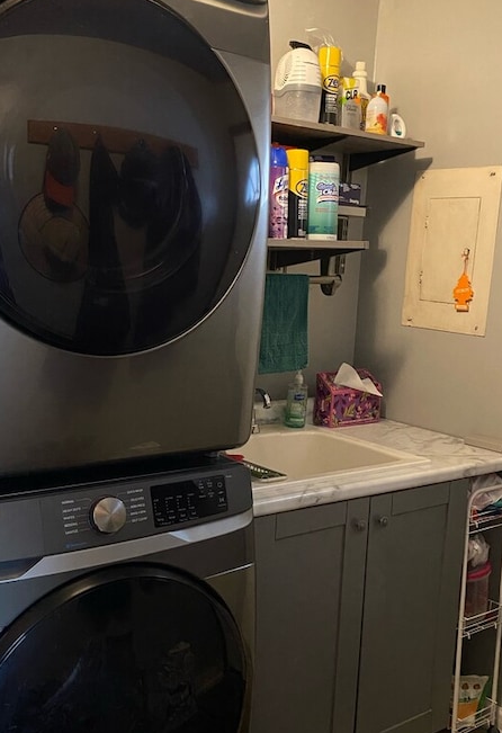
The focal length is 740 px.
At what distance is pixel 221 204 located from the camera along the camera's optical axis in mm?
1234

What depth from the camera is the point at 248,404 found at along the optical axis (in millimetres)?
1362

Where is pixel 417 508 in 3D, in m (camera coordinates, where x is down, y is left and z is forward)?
(0.37, -0.43, 1.93)

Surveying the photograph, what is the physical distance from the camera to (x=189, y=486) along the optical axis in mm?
1298

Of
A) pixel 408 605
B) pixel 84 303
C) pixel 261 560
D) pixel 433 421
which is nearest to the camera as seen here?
pixel 84 303

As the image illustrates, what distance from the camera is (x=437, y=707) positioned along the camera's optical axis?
209 cm

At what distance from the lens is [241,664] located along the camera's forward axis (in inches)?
54.9

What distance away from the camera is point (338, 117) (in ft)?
7.13

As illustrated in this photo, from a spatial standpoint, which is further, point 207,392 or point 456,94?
point 456,94

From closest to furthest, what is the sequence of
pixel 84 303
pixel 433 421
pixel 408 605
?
pixel 84 303
pixel 408 605
pixel 433 421

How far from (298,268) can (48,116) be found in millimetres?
1459

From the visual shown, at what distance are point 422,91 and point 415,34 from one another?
0.60ft

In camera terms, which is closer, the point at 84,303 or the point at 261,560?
the point at 84,303

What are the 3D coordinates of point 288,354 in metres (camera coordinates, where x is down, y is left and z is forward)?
(-0.04, -0.12, 2.31)

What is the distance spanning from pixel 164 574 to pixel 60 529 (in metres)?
0.21

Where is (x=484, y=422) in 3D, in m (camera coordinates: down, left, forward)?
(0.17, -0.70, 2.26)

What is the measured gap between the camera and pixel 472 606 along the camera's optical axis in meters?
2.18

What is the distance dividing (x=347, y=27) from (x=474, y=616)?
6.05ft

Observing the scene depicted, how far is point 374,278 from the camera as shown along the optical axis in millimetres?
2561

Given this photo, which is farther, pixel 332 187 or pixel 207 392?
pixel 332 187

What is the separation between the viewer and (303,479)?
5.81 ft

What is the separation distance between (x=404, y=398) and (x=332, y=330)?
13.1 inches

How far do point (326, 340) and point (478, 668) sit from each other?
114 centimetres
